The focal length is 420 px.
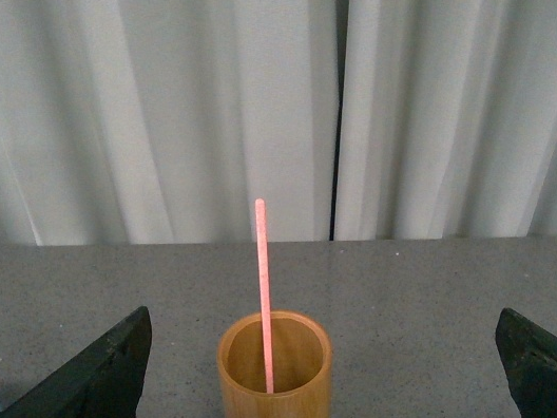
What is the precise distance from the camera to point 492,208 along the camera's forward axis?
2.159 feet

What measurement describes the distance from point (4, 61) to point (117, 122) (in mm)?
149

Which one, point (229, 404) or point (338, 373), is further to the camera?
point (338, 373)

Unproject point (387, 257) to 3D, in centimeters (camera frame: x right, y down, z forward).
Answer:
(16.0, 7.0, 61.1)

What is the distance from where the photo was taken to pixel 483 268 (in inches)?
22.88

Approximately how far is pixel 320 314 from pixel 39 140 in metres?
0.448

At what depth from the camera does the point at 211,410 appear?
0.390m

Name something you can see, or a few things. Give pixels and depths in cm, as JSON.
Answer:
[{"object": "chopstick", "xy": [262, 295], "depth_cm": 31.0}, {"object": "holder", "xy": [275, 403], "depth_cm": 25.7}]

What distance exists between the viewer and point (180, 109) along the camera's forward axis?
1.853 ft

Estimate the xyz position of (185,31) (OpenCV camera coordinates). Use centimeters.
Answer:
(-11.5, -21.9, 52.4)

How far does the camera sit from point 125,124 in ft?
1.861

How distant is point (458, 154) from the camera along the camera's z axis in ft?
1.950

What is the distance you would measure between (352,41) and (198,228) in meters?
0.347

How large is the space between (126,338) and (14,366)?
0.465 m

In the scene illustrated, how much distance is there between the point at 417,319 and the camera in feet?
1.623

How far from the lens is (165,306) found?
0.524 meters

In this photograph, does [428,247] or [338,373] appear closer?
[338,373]

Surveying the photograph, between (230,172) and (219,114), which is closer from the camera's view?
(219,114)
